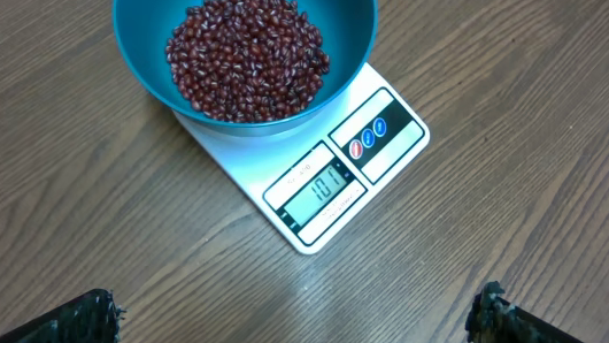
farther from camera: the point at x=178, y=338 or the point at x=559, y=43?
The point at x=559, y=43
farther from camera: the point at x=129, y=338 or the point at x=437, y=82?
The point at x=437, y=82
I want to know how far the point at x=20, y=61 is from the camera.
32.4 cm
